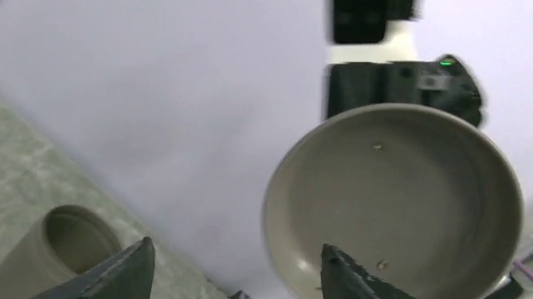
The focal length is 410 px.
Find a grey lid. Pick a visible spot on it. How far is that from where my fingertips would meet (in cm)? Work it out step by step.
Where the fingertips would meet: at (236, 251), depth ≈ 14.9 cm
Grey lid: at (400, 184), depth ≈ 19.2 cm
Ahead = object depth − fingertip depth = 19.2 − 14.9 = 4.3 cm
Right of the fingertips ≈ 7.5 cm
Down from the fingertips ≈ -2.6 cm
Straight-line distance = √(ahead² + right² + down²) = √(4.3² + 7.5² + (-2.6)²) = 9.0 cm
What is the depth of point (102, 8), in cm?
71.0
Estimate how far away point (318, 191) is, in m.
0.203
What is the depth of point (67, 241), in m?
0.497
